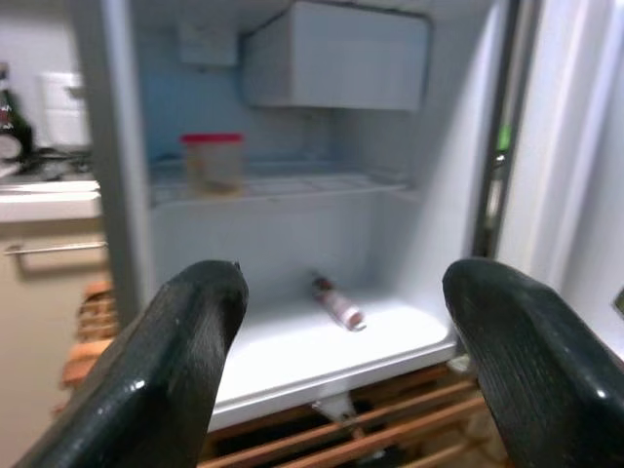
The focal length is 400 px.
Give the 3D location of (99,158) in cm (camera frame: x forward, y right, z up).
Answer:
(29.0, -15.9, 5.6)

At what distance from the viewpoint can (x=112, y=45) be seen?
276 millimetres

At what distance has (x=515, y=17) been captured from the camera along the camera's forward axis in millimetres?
409

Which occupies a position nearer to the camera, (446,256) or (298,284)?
(446,256)

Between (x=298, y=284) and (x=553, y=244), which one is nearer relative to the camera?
(x=553, y=244)

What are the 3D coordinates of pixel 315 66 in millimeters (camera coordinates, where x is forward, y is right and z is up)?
(440, 0, 186)

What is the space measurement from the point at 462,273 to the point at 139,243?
0.953 feet

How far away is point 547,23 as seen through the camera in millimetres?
379

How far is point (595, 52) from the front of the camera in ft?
1.121

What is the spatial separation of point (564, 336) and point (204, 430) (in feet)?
0.225

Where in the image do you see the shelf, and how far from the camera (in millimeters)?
[292, 185], 537 millimeters

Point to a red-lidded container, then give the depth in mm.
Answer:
(213, 161), 430 mm

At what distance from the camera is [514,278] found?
0.082 meters

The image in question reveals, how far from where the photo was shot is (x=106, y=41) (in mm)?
272

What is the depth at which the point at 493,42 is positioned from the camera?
427 millimetres

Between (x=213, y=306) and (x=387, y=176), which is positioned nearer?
(x=213, y=306)

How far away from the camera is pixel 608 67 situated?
346mm

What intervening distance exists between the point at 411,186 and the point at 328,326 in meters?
0.229

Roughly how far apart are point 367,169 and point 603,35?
1.177ft
